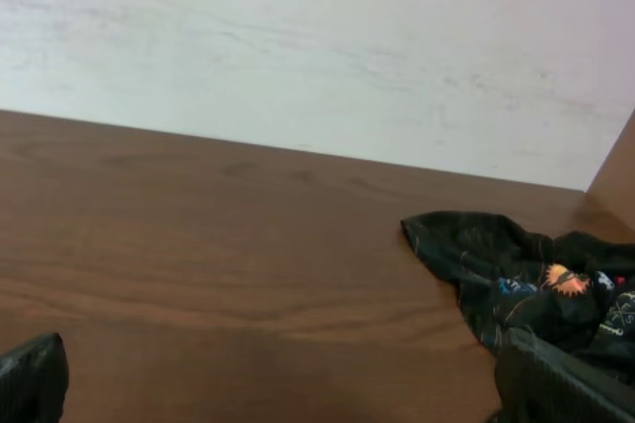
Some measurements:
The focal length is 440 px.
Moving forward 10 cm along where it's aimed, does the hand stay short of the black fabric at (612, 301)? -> yes
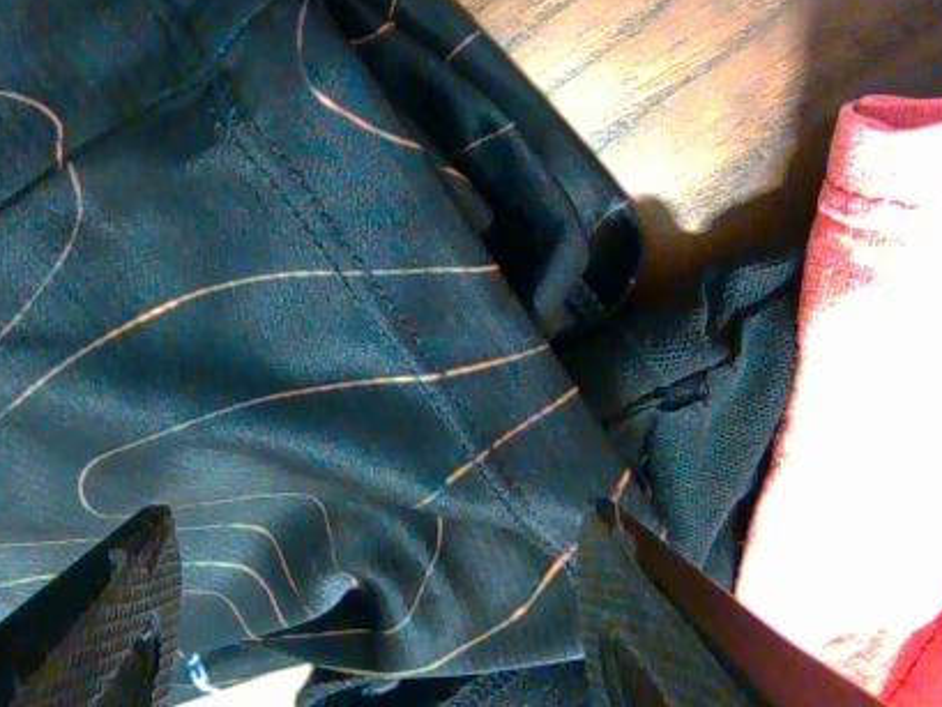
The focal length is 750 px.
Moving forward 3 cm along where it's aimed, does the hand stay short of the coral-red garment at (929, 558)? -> yes
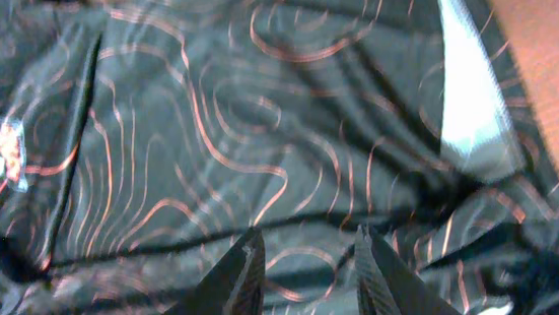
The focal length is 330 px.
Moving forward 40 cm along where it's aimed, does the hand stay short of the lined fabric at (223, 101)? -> no
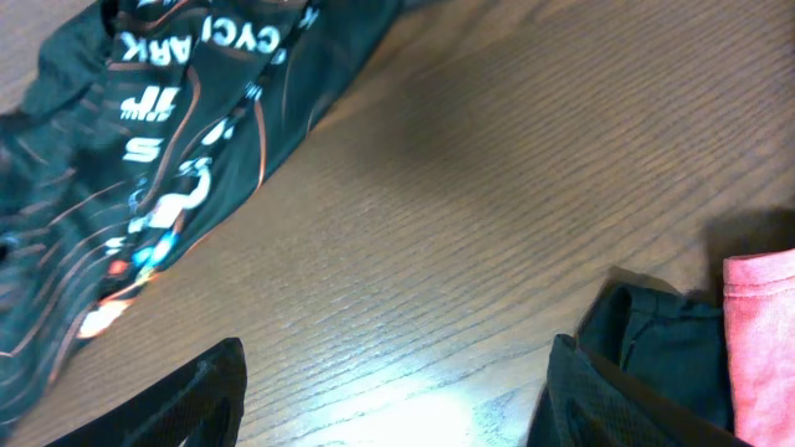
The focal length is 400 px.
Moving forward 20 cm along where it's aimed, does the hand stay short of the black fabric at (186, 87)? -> no
